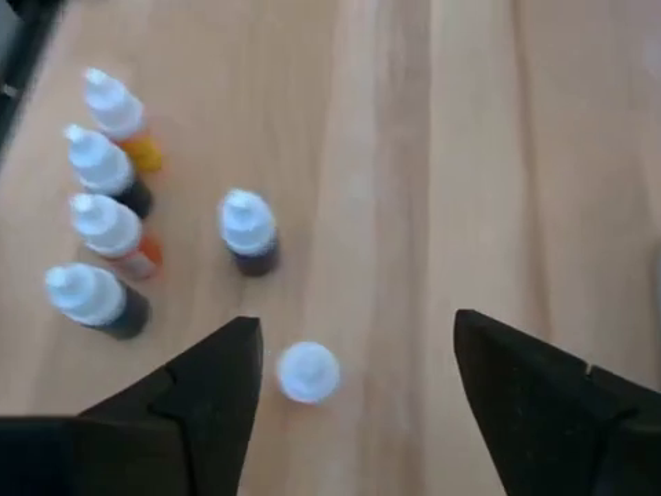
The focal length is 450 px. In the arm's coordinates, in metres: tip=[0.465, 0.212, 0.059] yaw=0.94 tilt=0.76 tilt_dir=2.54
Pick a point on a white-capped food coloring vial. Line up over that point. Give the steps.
White-capped food coloring vial: pixel (307, 372)
Where the gripper would land: (351, 364)
Offset right in the picture: about -0.014 m
Offset up in the picture: about -0.009 m
Picture right, in the arm's axes = (cos(yaw), sin(yaw)) = (cos(0.94), sin(0.94)) = (0.590, 0.808)
Picture up, in the arm's axes = (-sin(yaw), cos(yaw)) = (-0.808, 0.590)
Move = offset right * picture right + offset up * picture up = -0.014 * (0.590, 0.808) + (-0.009) * (-0.808, 0.590) = (-0.001, -0.017) m
Target = tip + move = (0.465, 0.212) + (-0.001, -0.017) = (0.464, 0.195) m
Length of the move = sqrt((-0.001)^2 + (-0.017)^2) = 0.017 m
Already lined up (within 0.02 m)? 0.017 < 0.02, so yes
